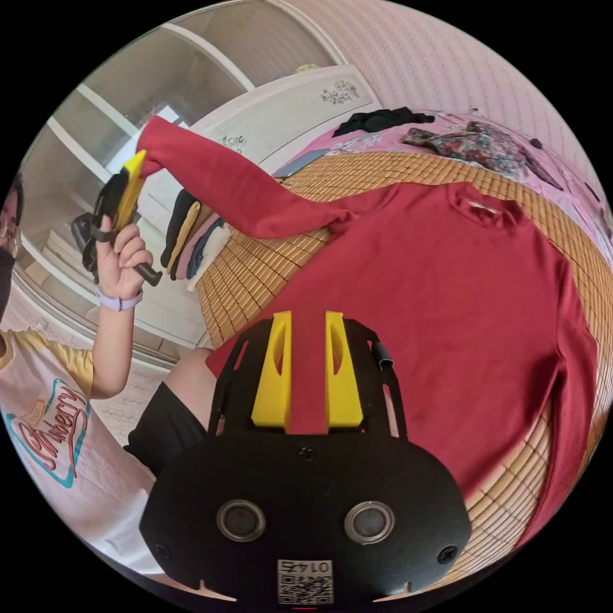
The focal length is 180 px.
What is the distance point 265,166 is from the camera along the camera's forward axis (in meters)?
0.785

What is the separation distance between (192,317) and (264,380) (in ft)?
4.700

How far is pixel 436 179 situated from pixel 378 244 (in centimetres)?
28.0

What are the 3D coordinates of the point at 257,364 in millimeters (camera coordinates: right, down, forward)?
(-24, 24, 79)

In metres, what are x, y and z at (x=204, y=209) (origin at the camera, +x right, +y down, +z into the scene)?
(-0.348, -0.346, 0.485)

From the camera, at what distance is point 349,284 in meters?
0.278

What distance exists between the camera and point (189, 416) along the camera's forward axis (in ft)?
0.952

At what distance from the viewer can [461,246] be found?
0.215 metres

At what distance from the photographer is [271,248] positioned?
450 millimetres

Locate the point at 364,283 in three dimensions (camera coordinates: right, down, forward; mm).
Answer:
(88, -45, 268)

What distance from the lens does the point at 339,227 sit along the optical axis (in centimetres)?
32.2

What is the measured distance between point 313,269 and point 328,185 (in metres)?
0.367

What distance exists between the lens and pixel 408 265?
0.807 feet

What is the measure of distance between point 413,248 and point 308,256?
8.10 inches

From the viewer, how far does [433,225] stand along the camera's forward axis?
25.0 centimetres

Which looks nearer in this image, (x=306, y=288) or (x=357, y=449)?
(x=357, y=449)

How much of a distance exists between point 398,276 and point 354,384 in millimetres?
227

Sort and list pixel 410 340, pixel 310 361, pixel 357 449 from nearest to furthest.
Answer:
pixel 357 449
pixel 410 340
pixel 310 361

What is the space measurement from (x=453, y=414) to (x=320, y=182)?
686mm

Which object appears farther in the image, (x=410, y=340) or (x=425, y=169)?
(x=425, y=169)

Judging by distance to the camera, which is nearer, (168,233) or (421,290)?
(421,290)

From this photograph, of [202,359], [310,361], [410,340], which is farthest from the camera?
[202,359]

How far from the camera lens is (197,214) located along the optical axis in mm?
479
